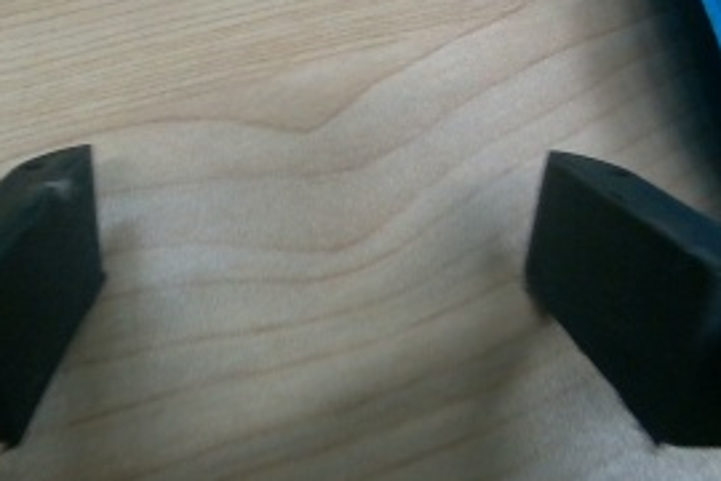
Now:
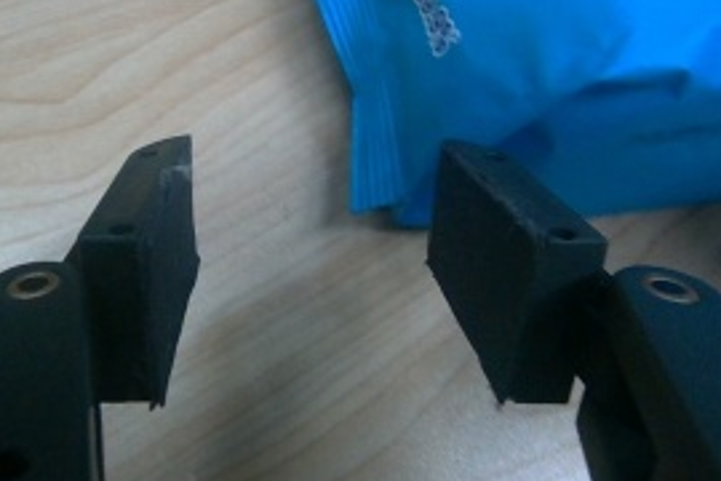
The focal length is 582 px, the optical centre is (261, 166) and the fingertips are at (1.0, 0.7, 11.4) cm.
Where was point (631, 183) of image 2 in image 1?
out of view
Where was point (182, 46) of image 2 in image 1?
[467, 72]
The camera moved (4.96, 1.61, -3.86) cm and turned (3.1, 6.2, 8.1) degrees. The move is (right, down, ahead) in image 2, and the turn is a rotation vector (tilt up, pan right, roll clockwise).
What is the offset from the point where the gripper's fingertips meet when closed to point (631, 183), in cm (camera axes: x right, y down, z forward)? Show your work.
In image 1: out of view, so can't triangulate
Depth ≈ 11.7 cm
Right of the camera = (x - centre x) * depth / focal length = (631 - 261) * 11.7 / 582 = 7.4 cm
Down from the camera = (y - centre y) * depth / focal length = (183 - 166) * 11.7 / 582 = 0.3 cm
Offset = (right, down, depth) - fingertips = (7.4, 0.3, 11.7) - (1.0, 0.7, 11.4) = (6.4, -0.4, 0.3) cm
Between the fingers? no
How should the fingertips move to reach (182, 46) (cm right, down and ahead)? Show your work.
In image 1: (467, 72)
Lens distortion: small
Corrected for the turn = (467, 72) rotated by (-3.1, -6.2, -8.1) degrees = (385, 84)
Disparity in x = 385 - 182 = 203 px
Pixels from centre = 385 - 261 = 124 px
Depth = (focal length * move right - pixels from centre * move ahead) / disparity = (582 * 4.96 - 124 * (-3.86)) / 203 = (2886.72 - (-478.64)) / 203 = 3365.36 / 203 = 16.6 cm
Right of the camera = (x - centre x) * depth / focal length = (182 - 261) * 16.6 / 582 = -2.3 cm
Down from the camera = (y - centre y) * depth / focal length = (46 - 166) * 16.6 / 582 = -3.4 cm
Offset = (right, down, depth) - fingertips = (-2.3, -3.4, 16.6) - (1.0, 0.7, 11.4) = (-3.3, -4.1, 5.2) cm
Between the fingers? no
